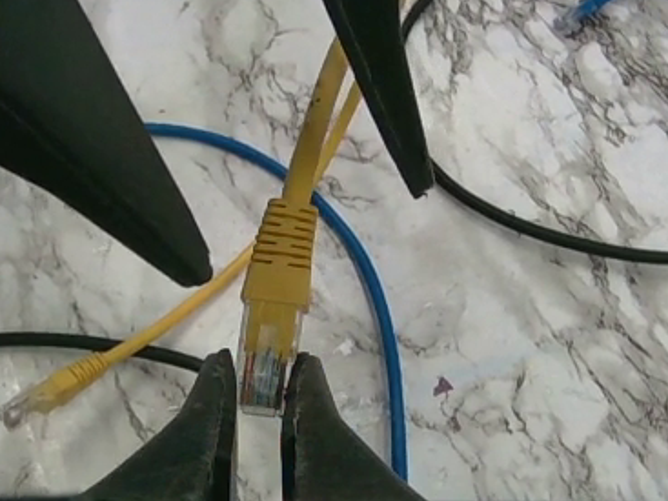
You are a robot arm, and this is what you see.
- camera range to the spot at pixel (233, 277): 332 mm
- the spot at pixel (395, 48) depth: 111 mm
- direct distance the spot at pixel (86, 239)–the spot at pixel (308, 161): 215 mm
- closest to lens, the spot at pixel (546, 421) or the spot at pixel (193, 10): The spot at pixel (546, 421)
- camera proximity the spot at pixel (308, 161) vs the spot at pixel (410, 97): The spot at pixel (410, 97)
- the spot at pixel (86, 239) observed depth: 337 mm
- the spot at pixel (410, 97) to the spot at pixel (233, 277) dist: 224 mm
